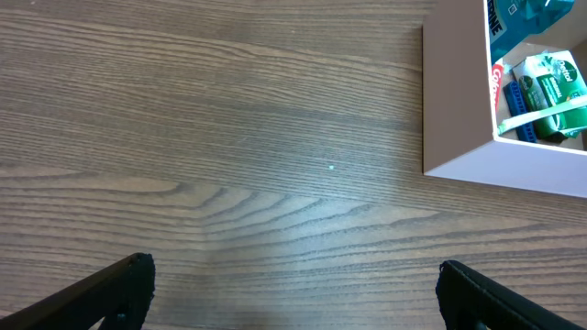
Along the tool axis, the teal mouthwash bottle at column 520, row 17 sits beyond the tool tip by 178 mm.
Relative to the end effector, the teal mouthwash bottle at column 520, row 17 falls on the right.
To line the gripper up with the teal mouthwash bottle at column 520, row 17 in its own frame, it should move 170 mm to the right and 75 mm up.
